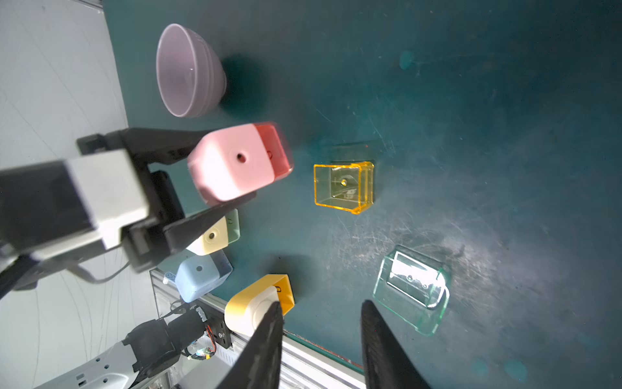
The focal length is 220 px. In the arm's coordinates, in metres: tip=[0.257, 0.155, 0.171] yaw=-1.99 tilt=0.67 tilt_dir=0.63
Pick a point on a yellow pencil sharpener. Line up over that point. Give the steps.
Yellow pencil sharpener: pixel (344, 182)
Spot straight below the gripper: (406, 223)
Gap right in the image: about -0.070 m
Gap up in the image: about 0.034 m
Image right, in the arm's axes = (cos(yaw), sin(yaw)) = (cos(-1.99), sin(-1.99)) = (-0.407, -0.913)
Image up, in the arm's axes = (-sin(yaw), cos(yaw)) = (0.913, -0.407)
Move = gap right * image right + gap up * image up = -0.070 * (-0.407, -0.913) + 0.034 * (0.913, -0.407) = (0.060, 0.050) m
Goal = tip + move = (0.257, 0.155) + (0.060, 0.050) = (0.317, 0.205) m
Distance to move = sqrt(0.060^2 + 0.050^2) = 0.078 m
Lined up before the move (within 0.02 m)? 0.078 >= 0.02, so no
